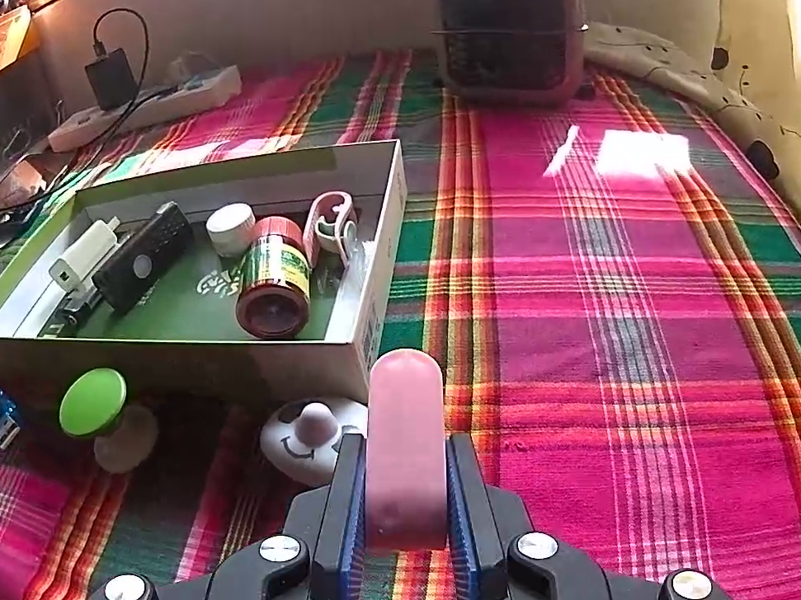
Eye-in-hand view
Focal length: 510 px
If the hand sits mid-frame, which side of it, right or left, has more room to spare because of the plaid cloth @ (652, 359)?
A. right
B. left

B.

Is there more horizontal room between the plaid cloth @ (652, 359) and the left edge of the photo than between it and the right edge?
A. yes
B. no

A.

